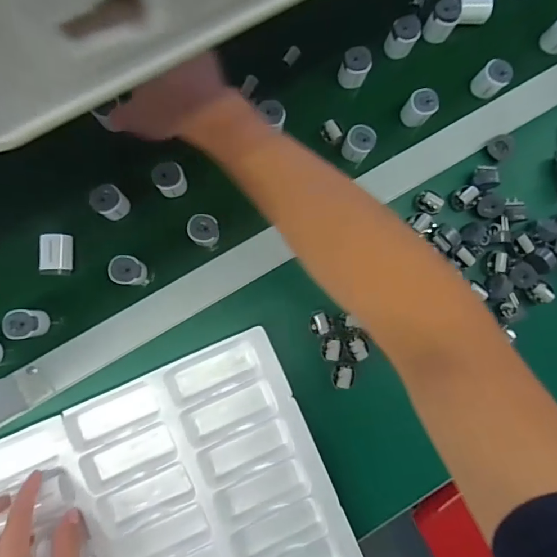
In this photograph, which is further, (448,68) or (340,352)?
(448,68)

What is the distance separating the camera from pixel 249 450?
48.2cm

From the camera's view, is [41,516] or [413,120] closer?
[41,516]

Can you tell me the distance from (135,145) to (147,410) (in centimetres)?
28.1

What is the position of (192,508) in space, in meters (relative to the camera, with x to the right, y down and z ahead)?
(-0.087, 0.232, 0.454)

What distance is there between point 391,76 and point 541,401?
0.441 metres

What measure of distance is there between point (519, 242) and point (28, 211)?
1.767 feet

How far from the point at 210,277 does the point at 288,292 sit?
0.288ft

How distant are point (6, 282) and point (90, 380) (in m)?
0.141

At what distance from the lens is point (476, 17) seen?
51.2 centimetres

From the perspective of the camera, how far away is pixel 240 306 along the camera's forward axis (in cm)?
49.6

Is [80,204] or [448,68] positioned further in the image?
[448,68]

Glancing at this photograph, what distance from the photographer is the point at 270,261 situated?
487 mm

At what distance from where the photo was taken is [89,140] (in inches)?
18.69

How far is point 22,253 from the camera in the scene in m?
0.486

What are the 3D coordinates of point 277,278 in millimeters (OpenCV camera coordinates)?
(-2, 0, 491)

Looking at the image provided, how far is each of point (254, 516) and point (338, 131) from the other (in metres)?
0.421

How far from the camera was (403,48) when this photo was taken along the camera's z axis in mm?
513

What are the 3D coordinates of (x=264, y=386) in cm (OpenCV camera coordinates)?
(-1.5, 11.4, 47.6)

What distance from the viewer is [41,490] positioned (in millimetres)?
433

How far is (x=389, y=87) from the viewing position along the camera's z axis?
56.0cm
